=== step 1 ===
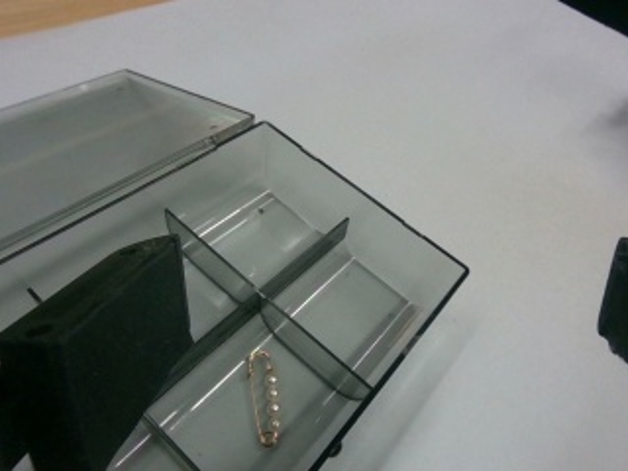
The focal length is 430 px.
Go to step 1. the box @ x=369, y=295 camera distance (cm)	21.2
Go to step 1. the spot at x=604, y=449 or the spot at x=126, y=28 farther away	spot at x=126, y=28
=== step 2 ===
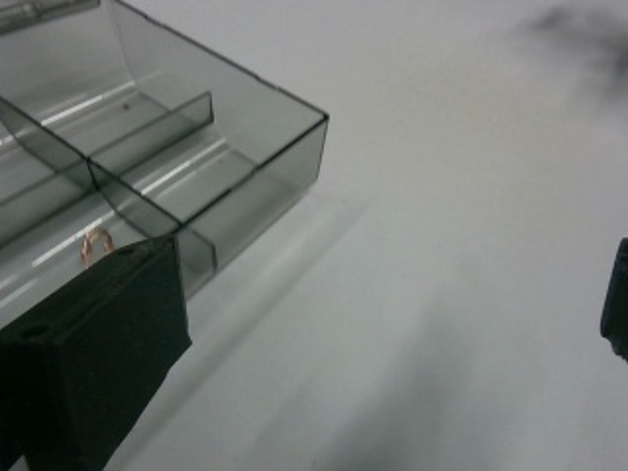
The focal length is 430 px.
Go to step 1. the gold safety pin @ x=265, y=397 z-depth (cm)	17.5
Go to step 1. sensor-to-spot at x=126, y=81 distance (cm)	28.0
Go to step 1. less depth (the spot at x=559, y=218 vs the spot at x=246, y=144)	spot at x=246, y=144
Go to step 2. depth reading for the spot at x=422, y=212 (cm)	19.6
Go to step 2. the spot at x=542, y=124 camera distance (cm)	25.7
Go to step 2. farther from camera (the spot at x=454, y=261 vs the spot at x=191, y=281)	spot at x=454, y=261
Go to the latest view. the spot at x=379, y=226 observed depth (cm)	18.8
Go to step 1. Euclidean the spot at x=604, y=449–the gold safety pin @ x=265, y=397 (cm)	15.5
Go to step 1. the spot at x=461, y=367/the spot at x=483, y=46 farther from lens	spot at x=483, y=46
